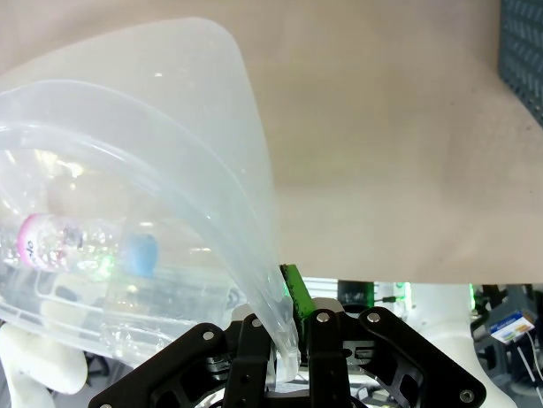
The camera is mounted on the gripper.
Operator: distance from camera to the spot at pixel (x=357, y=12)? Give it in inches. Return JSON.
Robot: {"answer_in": 8.7}
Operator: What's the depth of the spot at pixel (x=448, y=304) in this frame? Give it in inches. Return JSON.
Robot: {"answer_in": 19.4}
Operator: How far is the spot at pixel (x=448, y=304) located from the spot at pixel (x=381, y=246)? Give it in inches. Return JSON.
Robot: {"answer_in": 9.5}
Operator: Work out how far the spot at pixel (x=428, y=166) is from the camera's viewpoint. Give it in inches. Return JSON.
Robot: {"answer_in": 11.9}
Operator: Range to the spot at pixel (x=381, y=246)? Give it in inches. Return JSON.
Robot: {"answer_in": 15.3}
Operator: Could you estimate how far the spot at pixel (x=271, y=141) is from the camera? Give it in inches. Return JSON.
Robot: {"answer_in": 12.6}
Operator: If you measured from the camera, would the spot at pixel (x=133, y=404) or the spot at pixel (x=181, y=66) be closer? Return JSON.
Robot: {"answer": "spot at pixel (x=133, y=404)"}
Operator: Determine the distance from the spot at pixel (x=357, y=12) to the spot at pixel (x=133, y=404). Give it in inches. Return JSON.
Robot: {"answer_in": 11.1}
